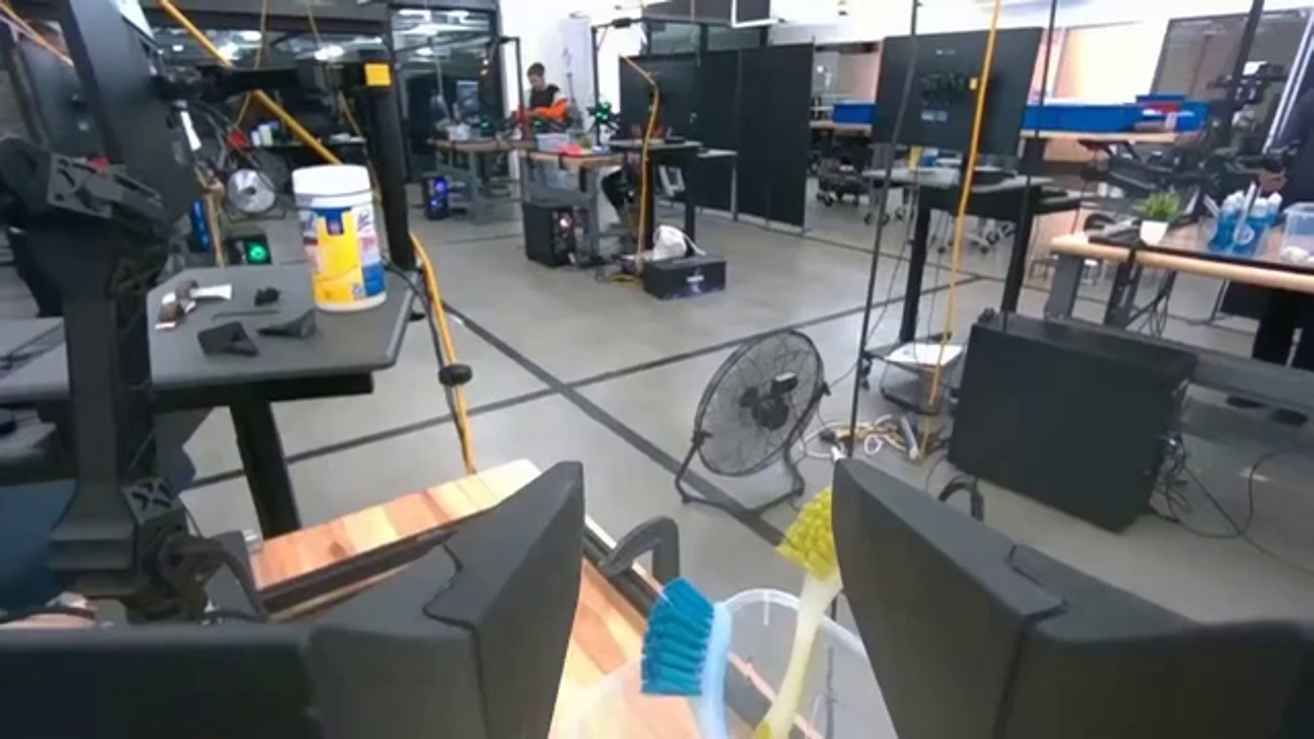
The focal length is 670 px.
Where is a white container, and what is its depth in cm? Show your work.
Position in the image: (335, 196)
Edges: (328, 164), (352, 310)
Size in pixels = sqrt((352 - 328)^2 + (310 - 164)^2) = 148 px
True size ≈ 21.7 cm
Distance from the camera = focal length * true size / size in pixels = 670 * 21.7 / 148 = 98.2 cm
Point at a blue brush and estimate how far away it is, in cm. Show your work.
Position in the image: (686, 639)
Edges: (643, 657), (725, 659)
Size in pixels = sqrt((725 - 643)^2 + (659 - 657)^2) = 82 px
True size ≈ 4.9 cm
Distance from the camera = focal length * true size / size in pixels = 670 * 4.9 / 82 = 40.0 cm
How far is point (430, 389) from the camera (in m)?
3.118
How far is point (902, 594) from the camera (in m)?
0.083
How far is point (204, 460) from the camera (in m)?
2.493
